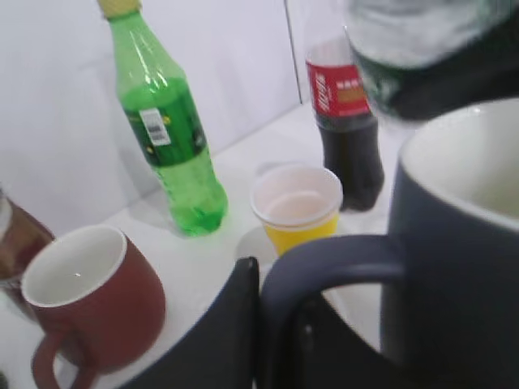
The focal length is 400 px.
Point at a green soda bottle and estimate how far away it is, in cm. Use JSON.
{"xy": [170, 138], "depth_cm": 34.4}
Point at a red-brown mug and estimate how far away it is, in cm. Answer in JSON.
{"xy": [89, 299], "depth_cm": 27.2}
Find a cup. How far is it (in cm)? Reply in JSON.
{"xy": [461, 243], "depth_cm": 7.1}
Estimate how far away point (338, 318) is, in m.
0.084
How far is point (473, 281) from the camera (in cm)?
7.0
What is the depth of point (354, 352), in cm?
7.1
